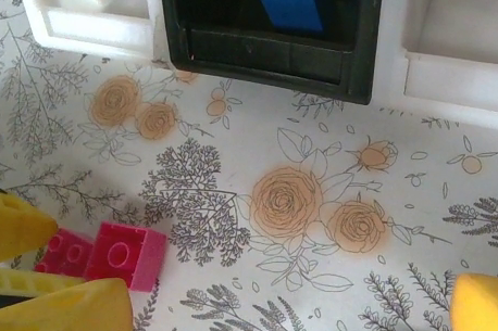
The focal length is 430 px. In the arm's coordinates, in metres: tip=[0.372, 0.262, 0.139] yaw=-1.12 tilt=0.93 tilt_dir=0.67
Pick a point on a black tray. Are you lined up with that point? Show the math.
Black tray: at (261, 55)
Going straight down, the gripper lands at: (361, 321)
Error right in the picture ≈ -0.035 m
Error up in the picture ≈ 0.129 m
Picture right, in the arm's axes = (cos(yaw), sin(yaw)) = (cos(-1.12), sin(-1.12)) = (0.436, -0.900)
Picture up, in the arm's axes = (-sin(yaw), cos(yaw)) = (0.900, 0.436)
Move = error right * picture right + error up * picture up = -0.035 * (0.436, -0.900) + 0.129 * (0.900, 0.436) = (0.101, 0.088) m
Goal = tip + move = (0.372, 0.262) + (0.101, 0.088) = (0.473, 0.350) m
Distance to move = sqrt(0.101^2 + 0.088^2) = 0.134 m
Lined up (within 0.02 m)? 0.134 >= 0.02, so no
